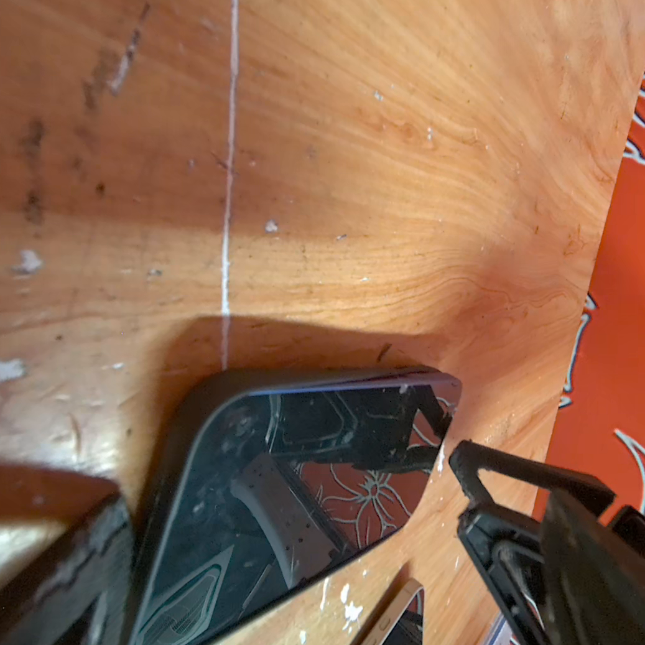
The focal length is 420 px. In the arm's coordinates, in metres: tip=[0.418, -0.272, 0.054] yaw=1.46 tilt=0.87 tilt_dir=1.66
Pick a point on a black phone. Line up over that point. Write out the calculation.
Black phone: at (296, 456)
Where the gripper would land: (257, 467)
Error right in the image ≈ 0.014 m
Error up in the image ≈ -0.006 m, after correcting for the viewing angle (in raw pixels, the point is above the landing spot)
Image right, in the arm's axes = (cos(yaw), sin(yaw)) = (cos(1.46), sin(1.46)) = (0.111, 0.994)
Image up, in the arm's axes = (-sin(yaw), cos(yaw)) = (-0.994, 0.111)
Move = error right × image right + error up × image up = 0.014 × (0.111, 0.994) + (-0.006) × (-0.994, 0.111) = (0.008, 0.013) m
Target = tip + move = (0.418, -0.272) + (0.008, 0.013) = (0.426, -0.259) m
Distance to move = √(0.008² + 0.013²) = 0.015 m
Lined up before moving (within 0.02 m)? 0.015 < 0.02, so yes
